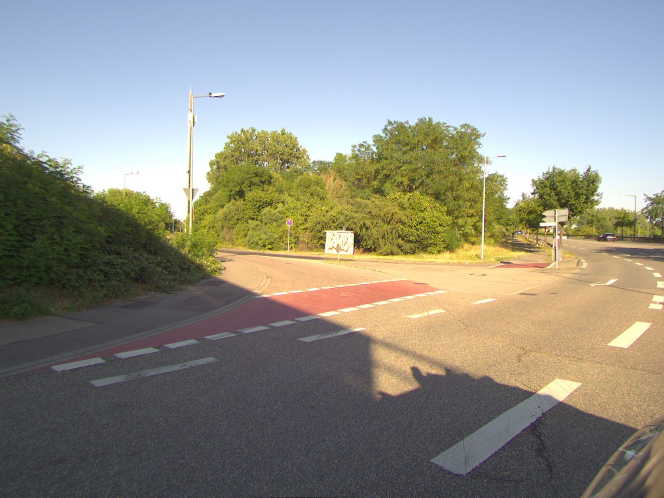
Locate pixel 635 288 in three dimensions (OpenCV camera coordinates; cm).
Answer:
(1010, 127, 1457)

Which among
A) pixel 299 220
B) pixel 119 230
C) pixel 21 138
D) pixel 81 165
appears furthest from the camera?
pixel 299 220

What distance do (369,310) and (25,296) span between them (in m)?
6.64

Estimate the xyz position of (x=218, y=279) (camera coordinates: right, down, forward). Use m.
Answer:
(-3.79, 0.97, 13.55)

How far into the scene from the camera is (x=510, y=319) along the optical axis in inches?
334

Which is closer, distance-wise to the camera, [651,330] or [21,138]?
[651,330]

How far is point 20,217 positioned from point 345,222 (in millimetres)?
29501

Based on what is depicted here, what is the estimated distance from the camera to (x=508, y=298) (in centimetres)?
1165

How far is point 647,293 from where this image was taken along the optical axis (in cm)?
1333

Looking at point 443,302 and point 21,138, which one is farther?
point 21,138

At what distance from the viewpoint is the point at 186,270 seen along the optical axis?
12399 mm

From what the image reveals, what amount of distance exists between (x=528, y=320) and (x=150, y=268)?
8.73 metres

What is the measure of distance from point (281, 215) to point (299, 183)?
5031mm

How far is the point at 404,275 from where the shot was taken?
18027mm

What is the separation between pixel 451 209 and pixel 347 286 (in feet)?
109

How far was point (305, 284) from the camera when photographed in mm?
13124

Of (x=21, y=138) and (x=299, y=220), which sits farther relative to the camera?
(x=299, y=220)

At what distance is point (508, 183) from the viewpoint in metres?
49.5

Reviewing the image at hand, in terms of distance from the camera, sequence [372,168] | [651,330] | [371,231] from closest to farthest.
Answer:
[651,330]
[371,231]
[372,168]

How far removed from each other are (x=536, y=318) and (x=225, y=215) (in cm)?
4088

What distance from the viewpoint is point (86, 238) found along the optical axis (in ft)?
31.0

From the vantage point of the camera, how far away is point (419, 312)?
8.99 metres

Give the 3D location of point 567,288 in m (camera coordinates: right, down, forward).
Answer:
(7.85, 1.26, 14.45)
